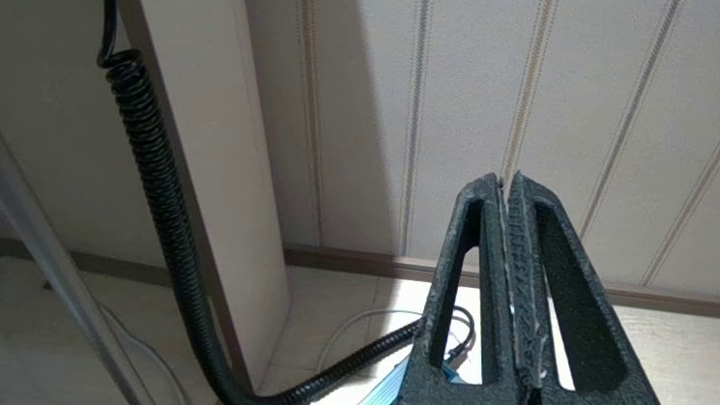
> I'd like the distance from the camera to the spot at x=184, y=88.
50.2 centimeters
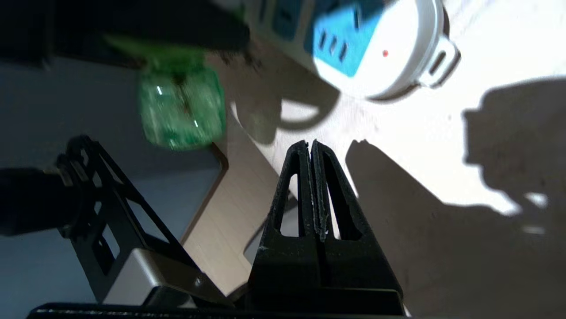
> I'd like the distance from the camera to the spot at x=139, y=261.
31.6 centimeters
